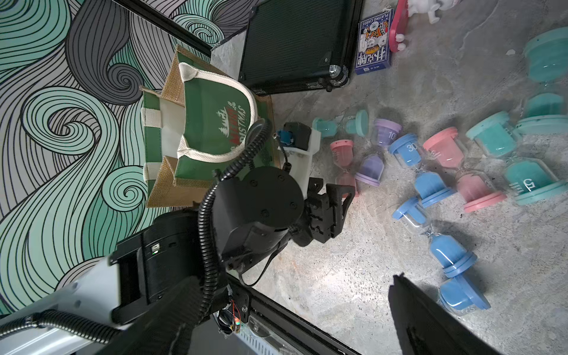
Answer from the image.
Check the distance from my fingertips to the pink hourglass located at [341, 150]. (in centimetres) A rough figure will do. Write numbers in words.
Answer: thirty-one centimetres
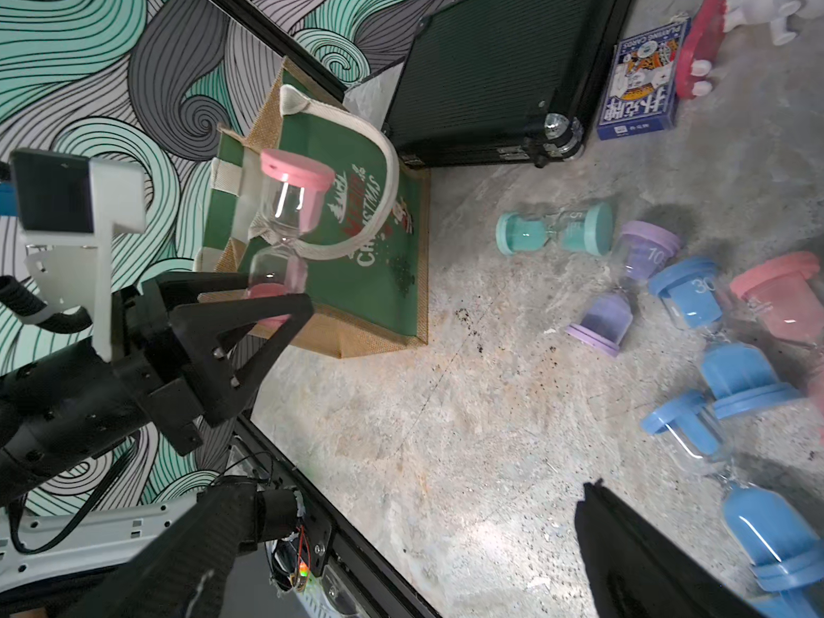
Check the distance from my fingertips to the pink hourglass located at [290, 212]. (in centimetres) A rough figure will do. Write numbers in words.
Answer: eighteen centimetres
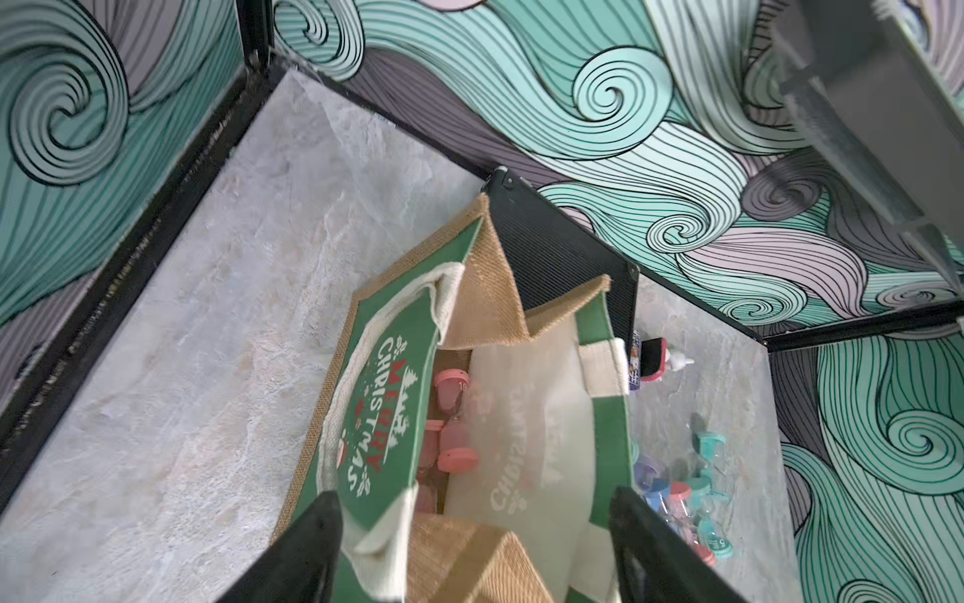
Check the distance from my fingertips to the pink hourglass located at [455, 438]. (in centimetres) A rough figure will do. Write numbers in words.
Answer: twenty-nine centimetres
